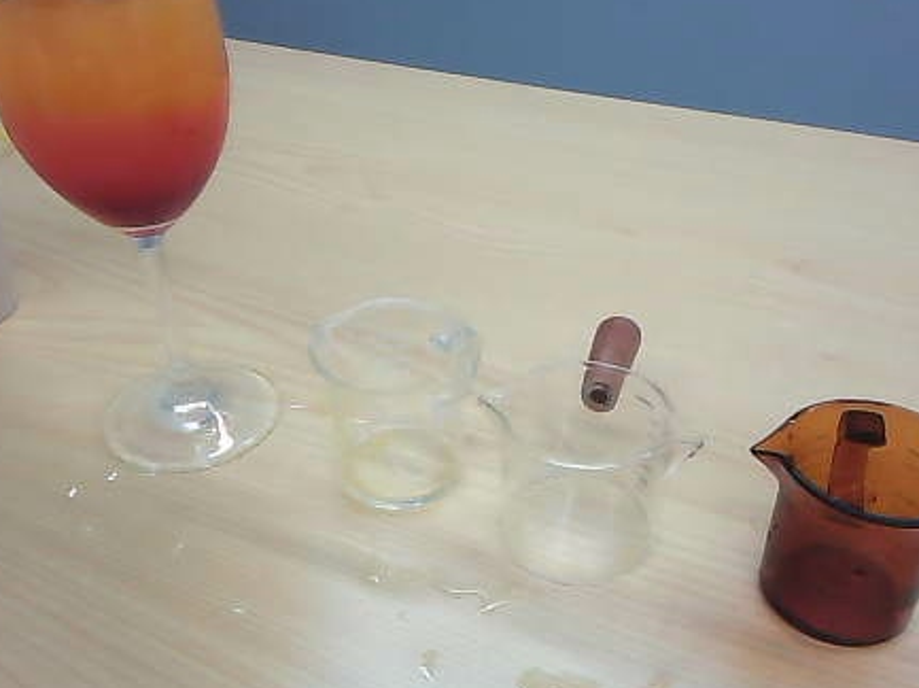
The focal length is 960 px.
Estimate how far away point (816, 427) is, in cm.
31.6
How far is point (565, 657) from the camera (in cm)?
31.4
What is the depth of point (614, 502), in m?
0.370
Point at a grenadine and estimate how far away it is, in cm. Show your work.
Location: (847, 593)
Opposite edges: (777, 614), (914, 409)
Apparent size = √((914 - 777)² + (614 - 409)²) = 247 px
True size ≈ 8.0 cm
Depth = focal length × true size / apparent size = 960 × 8.0 / 247 = 31.1 cm
